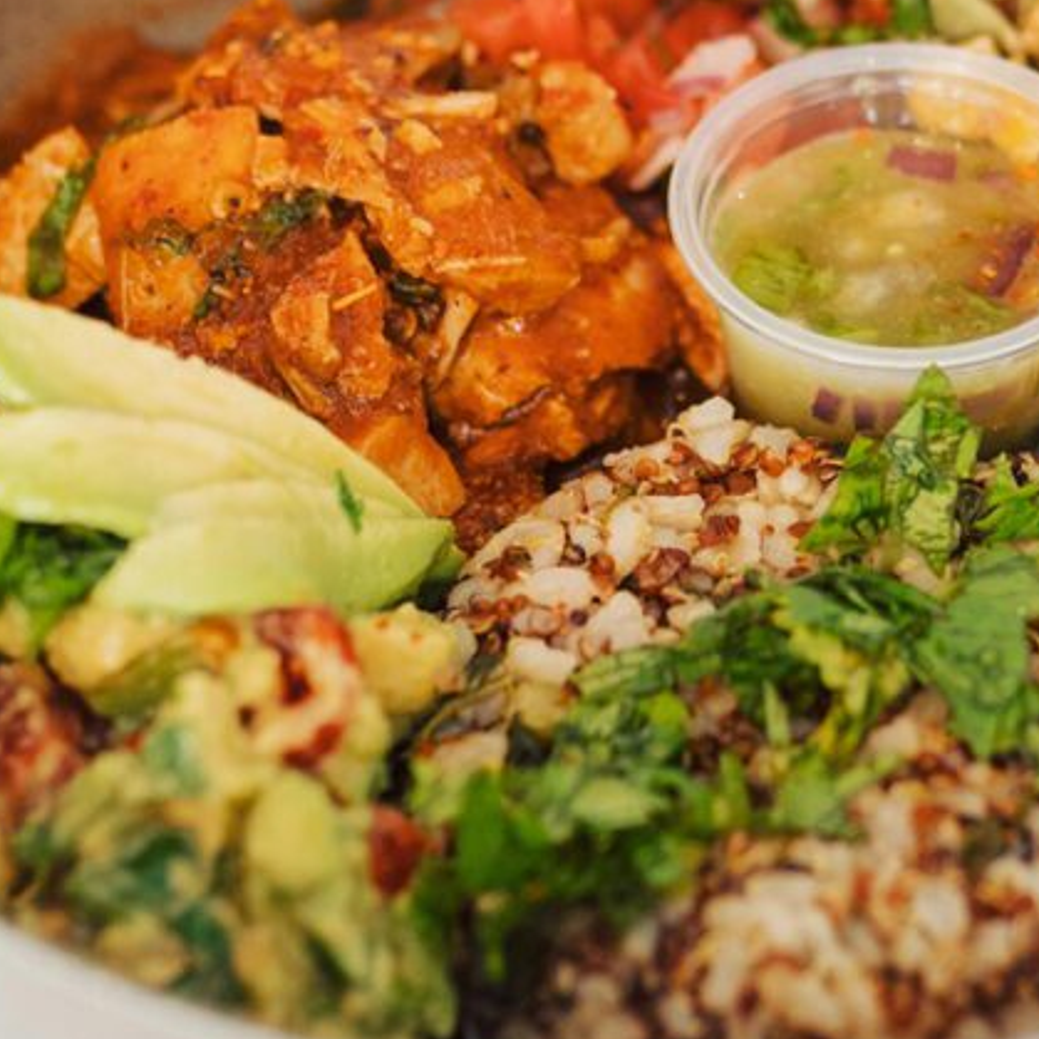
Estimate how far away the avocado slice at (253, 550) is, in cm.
48.5
